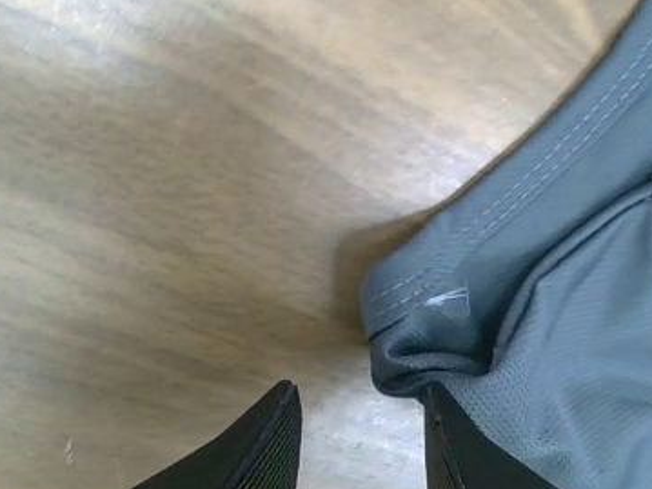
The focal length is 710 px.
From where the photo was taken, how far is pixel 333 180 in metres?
0.15

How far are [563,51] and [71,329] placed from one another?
12.0 cm

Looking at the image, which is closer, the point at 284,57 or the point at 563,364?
the point at 284,57

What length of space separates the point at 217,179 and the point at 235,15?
31 millimetres

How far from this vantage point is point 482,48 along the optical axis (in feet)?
0.50

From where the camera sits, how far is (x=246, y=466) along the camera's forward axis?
0.10 meters

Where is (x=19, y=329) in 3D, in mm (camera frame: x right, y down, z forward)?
(-61, 17, 146)

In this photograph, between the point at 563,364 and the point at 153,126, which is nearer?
the point at 153,126

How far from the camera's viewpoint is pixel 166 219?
147mm

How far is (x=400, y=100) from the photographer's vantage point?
152mm

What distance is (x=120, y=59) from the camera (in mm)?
140

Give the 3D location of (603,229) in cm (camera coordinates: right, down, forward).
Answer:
(6.5, -0.3, 16.2)

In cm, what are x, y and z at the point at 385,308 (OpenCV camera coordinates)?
(1.3, 1.4, 15.7)

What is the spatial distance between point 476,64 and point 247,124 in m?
0.05

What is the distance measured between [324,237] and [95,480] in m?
0.07

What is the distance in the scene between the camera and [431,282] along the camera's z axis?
159 mm

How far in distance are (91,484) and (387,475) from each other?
0.07m

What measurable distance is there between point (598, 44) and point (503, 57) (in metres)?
0.02

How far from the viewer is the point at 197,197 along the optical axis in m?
0.15

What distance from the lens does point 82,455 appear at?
15.3 centimetres
